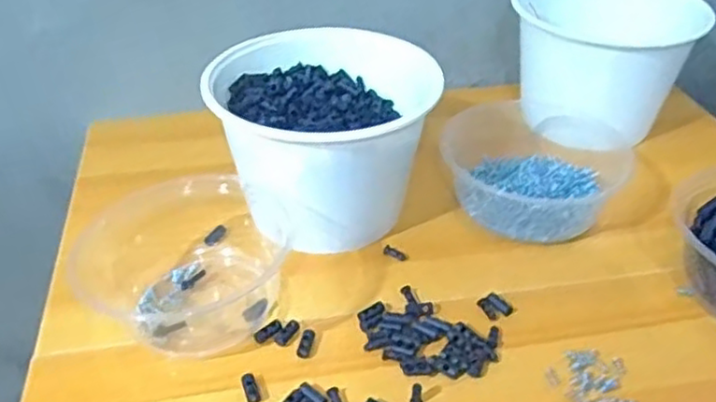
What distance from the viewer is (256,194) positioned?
473 mm

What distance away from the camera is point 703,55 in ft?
2.206

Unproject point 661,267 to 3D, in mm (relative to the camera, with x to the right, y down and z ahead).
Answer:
(211, 46, 479)

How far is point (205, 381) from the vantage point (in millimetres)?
401

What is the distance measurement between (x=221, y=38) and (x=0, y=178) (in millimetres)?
251

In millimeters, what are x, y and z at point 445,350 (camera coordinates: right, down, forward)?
(53, 90, 417)

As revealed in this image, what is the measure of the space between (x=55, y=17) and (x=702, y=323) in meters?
0.589

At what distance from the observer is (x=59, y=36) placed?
640mm

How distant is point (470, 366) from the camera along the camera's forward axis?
0.409m

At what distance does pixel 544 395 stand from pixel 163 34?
0.493m

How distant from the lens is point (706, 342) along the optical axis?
1.400 feet

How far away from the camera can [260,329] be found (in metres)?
0.431

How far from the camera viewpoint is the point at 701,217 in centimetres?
46.1

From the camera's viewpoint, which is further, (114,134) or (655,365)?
(114,134)

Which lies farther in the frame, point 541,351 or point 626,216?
point 626,216

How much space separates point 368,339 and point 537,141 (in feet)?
0.897

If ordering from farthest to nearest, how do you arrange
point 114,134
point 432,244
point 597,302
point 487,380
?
point 114,134 > point 432,244 > point 597,302 > point 487,380

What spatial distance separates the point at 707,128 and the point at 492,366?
346 mm

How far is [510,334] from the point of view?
43.1 cm

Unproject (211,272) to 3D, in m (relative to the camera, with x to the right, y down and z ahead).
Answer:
(-0.100, 0.049, 0.469)

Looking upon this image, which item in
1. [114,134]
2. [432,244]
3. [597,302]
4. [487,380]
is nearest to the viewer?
[487,380]

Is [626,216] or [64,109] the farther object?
[64,109]

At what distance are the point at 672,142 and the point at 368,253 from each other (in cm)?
29.9
